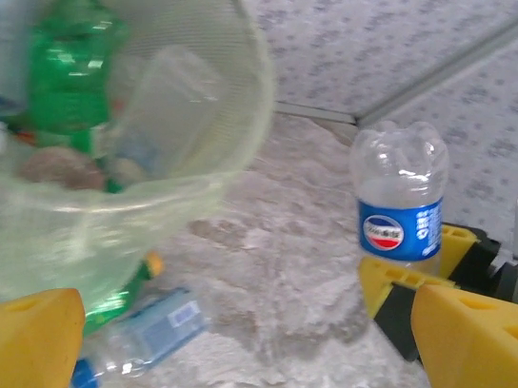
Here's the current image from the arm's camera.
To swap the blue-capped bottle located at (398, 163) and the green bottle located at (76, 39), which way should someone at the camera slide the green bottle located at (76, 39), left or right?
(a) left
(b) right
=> b
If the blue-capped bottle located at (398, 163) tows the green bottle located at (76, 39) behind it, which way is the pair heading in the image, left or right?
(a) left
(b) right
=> b
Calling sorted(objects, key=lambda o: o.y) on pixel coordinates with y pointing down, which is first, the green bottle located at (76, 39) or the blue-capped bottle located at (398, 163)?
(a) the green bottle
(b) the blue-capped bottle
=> a
